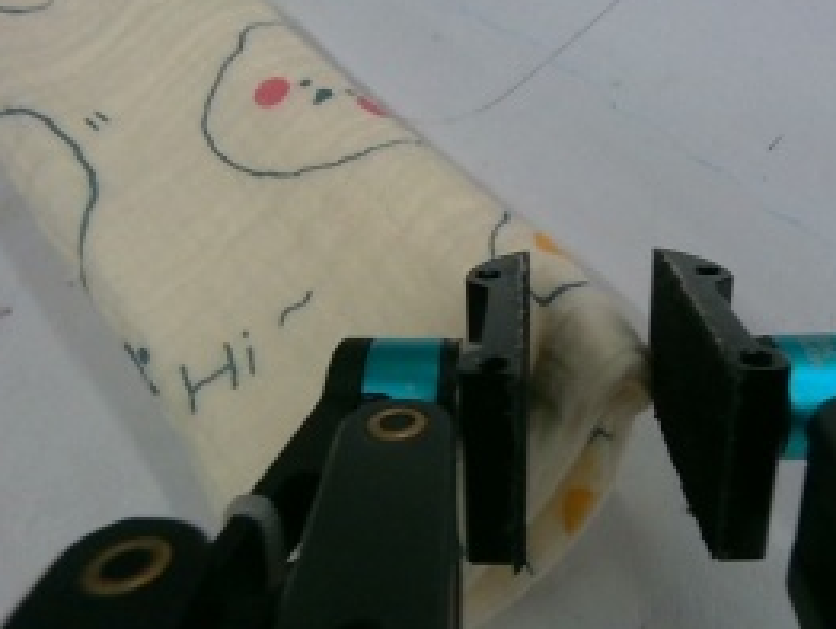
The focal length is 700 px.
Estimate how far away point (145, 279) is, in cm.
12.3
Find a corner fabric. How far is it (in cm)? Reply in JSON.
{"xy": [263, 225], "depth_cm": 12.7}
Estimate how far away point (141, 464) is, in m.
0.14
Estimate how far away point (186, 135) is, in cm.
14.6
